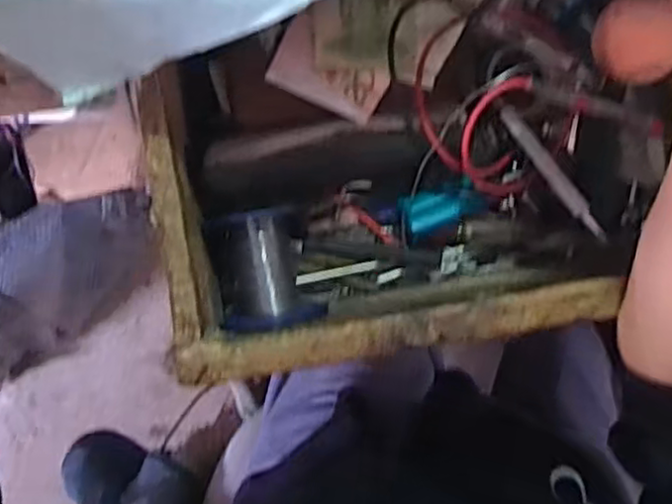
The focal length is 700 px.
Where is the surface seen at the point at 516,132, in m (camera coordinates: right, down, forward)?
(0.109, -0.073, 0.431)

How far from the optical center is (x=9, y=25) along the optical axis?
27.7 centimetres

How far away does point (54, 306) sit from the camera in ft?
3.390

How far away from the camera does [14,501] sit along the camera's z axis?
1.039 metres

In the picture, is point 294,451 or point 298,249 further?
point 294,451

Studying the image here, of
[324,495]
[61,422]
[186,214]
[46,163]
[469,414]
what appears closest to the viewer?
[186,214]

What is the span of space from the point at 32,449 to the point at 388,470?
711 millimetres

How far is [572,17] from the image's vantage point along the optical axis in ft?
1.418

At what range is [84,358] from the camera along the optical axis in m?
1.058

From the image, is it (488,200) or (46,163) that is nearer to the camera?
(488,200)

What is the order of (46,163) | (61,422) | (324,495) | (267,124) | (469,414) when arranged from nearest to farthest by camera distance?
(267,124) → (324,495) → (469,414) → (46,163) → (61,422)

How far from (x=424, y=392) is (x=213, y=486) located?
0.664ft

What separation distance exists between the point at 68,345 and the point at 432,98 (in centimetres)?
84.0

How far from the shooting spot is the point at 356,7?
1.302 ft

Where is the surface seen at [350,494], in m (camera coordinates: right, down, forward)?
(0.010, 0.183, 0.537)

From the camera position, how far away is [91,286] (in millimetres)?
1035

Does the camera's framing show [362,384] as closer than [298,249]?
No

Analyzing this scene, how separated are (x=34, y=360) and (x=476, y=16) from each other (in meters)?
0.902

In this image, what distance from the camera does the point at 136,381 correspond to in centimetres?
104.2

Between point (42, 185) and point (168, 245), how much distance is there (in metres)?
0.622

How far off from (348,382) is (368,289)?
0.143 meters

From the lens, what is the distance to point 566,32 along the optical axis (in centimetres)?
43.2

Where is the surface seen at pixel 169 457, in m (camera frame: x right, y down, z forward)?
(-0.152, 0.187, 0.632)
